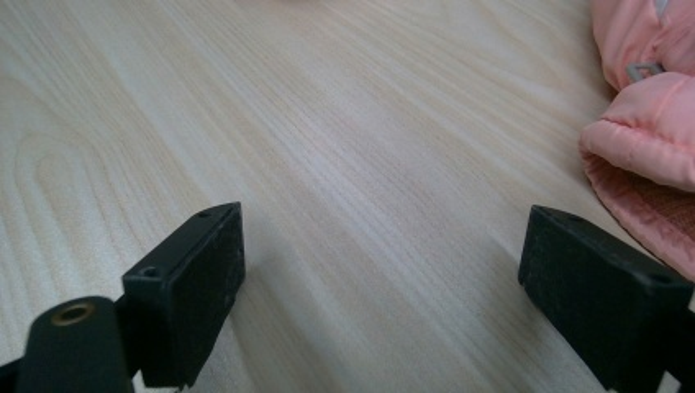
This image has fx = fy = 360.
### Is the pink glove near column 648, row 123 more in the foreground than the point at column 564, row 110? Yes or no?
Yes.

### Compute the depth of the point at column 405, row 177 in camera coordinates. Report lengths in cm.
12 cm.

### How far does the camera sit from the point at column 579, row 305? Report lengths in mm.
72 mm.

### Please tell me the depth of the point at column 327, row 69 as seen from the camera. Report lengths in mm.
144 mm.

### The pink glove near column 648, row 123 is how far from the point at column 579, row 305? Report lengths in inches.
2 in.

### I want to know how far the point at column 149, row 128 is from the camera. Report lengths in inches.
5 in.

